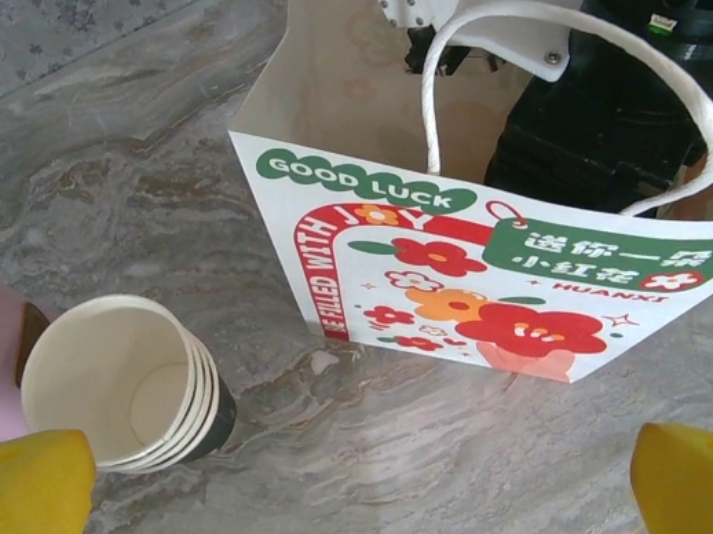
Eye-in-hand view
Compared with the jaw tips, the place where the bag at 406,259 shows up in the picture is higher.
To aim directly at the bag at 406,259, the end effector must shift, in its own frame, down.
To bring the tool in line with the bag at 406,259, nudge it right.
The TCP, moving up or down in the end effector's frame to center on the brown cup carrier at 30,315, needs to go 12.1 centimeters down.
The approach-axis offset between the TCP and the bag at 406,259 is 16.9 centimeters.
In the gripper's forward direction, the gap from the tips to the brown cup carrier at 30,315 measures 23.6 centimeters.
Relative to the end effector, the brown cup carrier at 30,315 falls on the left.
